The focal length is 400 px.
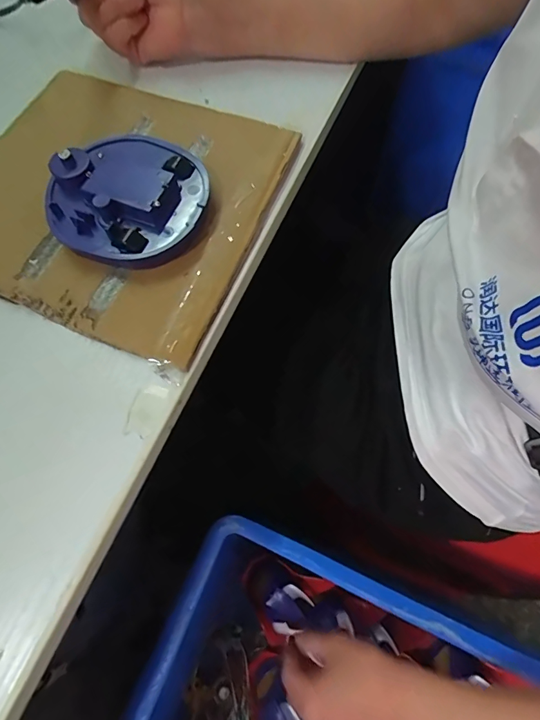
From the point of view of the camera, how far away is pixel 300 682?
13.45 inches

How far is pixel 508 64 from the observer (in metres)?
0.239

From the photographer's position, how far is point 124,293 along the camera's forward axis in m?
0.268

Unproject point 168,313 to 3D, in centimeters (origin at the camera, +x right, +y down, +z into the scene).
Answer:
(-6.7, -3.0, 26.5)

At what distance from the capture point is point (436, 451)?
0.975 ft

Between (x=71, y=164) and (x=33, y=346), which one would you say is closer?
(x=71, y=164)

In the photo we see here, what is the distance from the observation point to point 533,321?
0.187m

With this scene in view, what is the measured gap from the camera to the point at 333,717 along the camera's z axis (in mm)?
312

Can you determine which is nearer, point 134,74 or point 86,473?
point 134,74

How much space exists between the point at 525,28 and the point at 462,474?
28.1 cm

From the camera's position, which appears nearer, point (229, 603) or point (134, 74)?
point (134, 74)

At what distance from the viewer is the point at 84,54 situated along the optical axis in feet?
1.276

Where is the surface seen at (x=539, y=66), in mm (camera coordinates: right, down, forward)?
(141, -153, 210)

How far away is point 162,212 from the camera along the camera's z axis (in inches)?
10.50

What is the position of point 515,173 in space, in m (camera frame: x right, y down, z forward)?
(0.127, -0.096, 0.208)

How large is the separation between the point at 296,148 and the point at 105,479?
38.4 cm

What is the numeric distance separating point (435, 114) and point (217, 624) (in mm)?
723

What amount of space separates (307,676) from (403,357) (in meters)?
0.282

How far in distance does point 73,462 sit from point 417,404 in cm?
34.4

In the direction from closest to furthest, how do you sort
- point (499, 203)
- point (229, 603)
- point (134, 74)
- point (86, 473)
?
1. point (499, 203)
2. point (134, 74)
3. point (86, 473)
4. point (229, 603)

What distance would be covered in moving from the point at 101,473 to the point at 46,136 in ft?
1.067

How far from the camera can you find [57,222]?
272 mm

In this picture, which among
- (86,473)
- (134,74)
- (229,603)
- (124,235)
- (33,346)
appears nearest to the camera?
(124,235)
